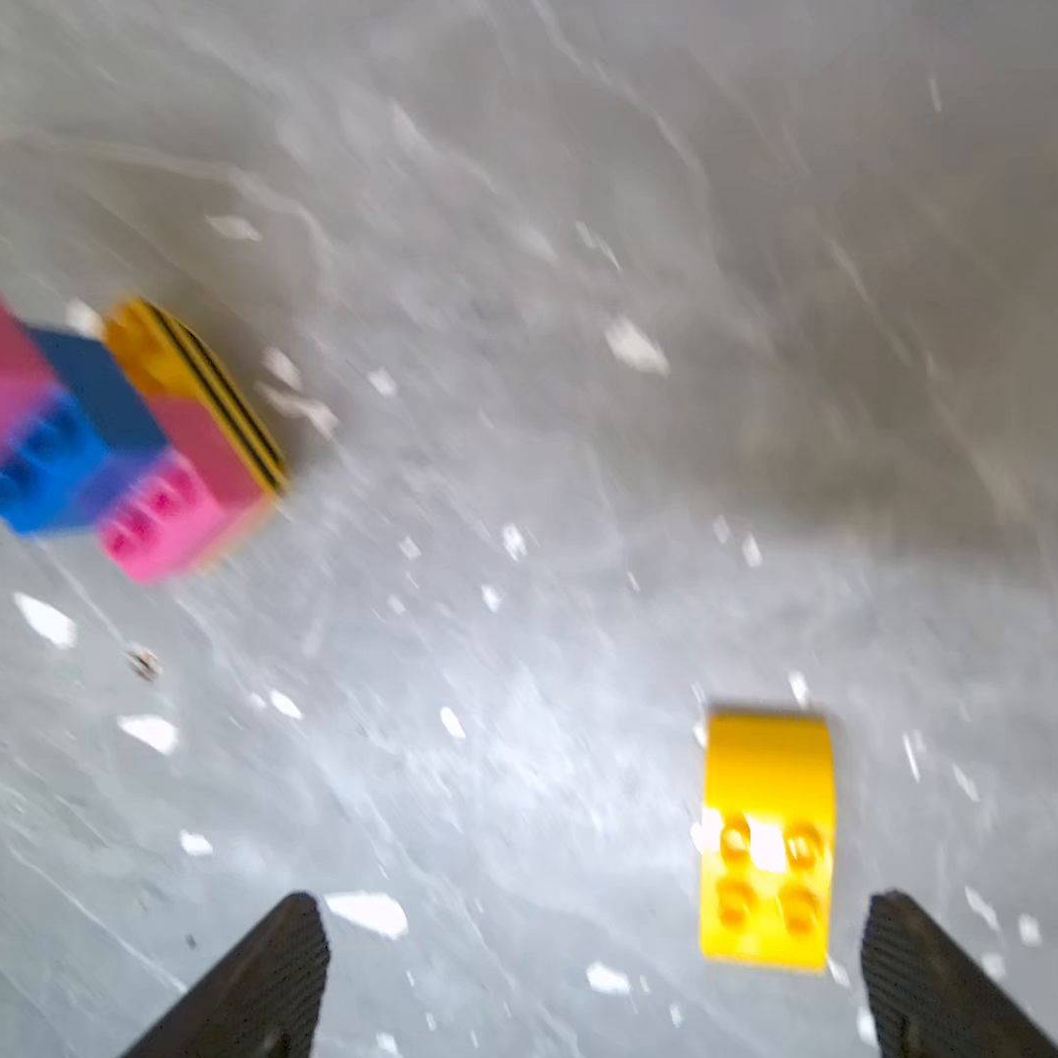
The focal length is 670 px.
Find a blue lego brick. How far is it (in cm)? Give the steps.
Location: (88, 450)
Opposite edges: (51, 532), (108, 353)
Apparent size = sqrt((108 - 51)^2 + (532 - 353)^2) = 188 px
Physical size ≈ 4.0 cm
Distance from the camera = focal length * physical size / apparent size = 670 * 4.0 / 188 = 14.3 cm
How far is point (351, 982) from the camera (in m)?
0.222
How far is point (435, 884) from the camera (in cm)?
21.0
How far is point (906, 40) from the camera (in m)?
0.154
